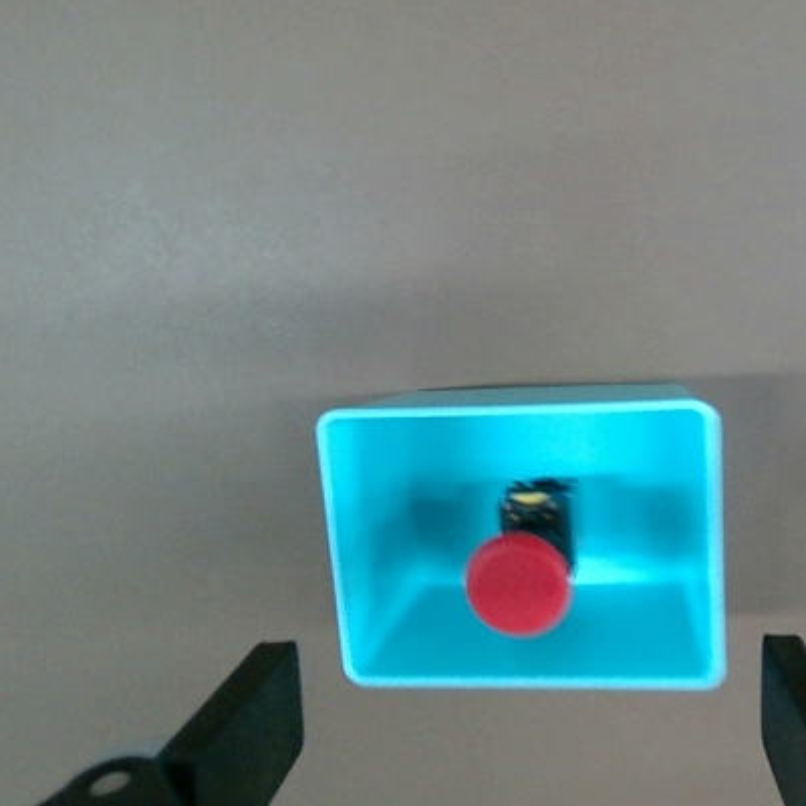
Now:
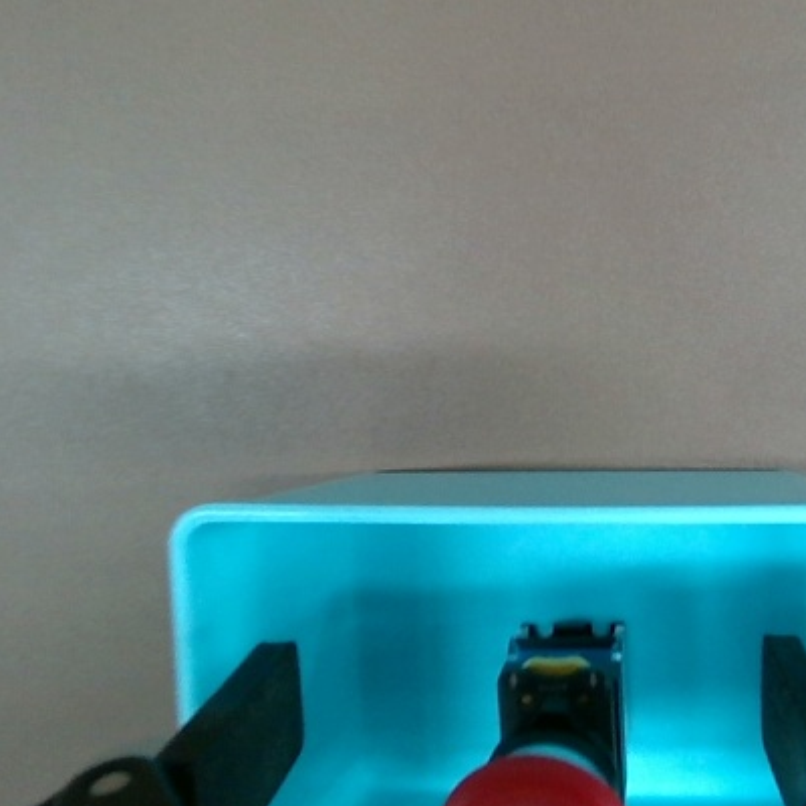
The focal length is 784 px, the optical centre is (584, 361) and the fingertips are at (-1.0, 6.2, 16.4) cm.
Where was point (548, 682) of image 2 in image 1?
[526, 506]
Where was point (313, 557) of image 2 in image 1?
[385, 446]
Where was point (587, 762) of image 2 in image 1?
[545, 541]
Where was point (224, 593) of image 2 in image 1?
[343, 463]
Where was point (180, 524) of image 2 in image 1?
[321, 422]
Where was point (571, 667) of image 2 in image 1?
[540, 499]
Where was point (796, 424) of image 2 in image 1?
[678, 354]
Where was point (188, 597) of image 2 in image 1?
[327, 461]
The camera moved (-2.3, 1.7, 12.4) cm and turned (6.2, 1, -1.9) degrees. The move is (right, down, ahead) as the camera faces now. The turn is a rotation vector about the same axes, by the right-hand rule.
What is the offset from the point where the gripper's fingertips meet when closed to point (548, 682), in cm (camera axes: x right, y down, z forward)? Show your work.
Same point in image 1: (526, 506)
Lens distortion: small
With the camera's turn undone = (526, 506) rotated by (-6.2, -1, 1.9) degrees = (504, 594)
Disparity in y = 594 − 682 = -88 px
Pixels from centre = 594 − 361 = 233 px
Depth = (focal length × move down − pixels from centre × move ahead) ÷ disparity = (784 × 1.7 − 233 × 12.4) ÷ (-88) = (1332.8 − 2889.2) ÷ (-88) = -1556.4 ÷ (-88) = 17.7 cm
Right of the camera = (x − centre x) × depth ÷ focal length = (548 − 584) × 17.7 ÷ 784 = -0.8 cm
Down from the camera = (y − centre y) × depth ÷ focal length = (682 − 361) × 17.7 ÷ 784 = 7.2 cm
From the fingertips = (right, down, depth) − fingertips = (-0.8, 7.2, 17.7) − (-1.0, 6.2, 16.4) = (0.2, 1.0, 1.3) cm
Would the fingertips close on that exact spot? maybe
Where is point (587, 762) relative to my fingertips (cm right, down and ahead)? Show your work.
Same point in image 1: (545, 541)
Lens distortion: small
With the camera's turn undone = (545, 541) rotated by (-6.2, -1, 1.9) degrees = (522, 632)
Disparity in y = 632 − 762 = -130 px
Pixels from centre = 632 − 361 = 271 px
Depth = (focal length × move down − pixels from centre × move ahead) ÷ disparity = (784 × 1.7 − 271 × 12.4) ÷ (-130) = (1332.8 − 3360.4) ÷ (-130) = -2027.6 ÷ (-130) = 15.6 cm
Right of the camera = (x − centre x) × depth ÷ focal length = (587 − 584) × 15.6 ÷ 784 = 0.1 cm
Down from the camera = (y − centre y) × depth ÷ focal length = (762 − 361) × 15.6 ÷ 784 = 8.0 cm
From the fingertips = (right, down, depth) − fingertips = (0.1, 8.0, 15.6) − (-1.0, 6.2, 16.4) = (1.1, 1.8, -0.8) cm
Would the fingertips close on that exact spot? maybe
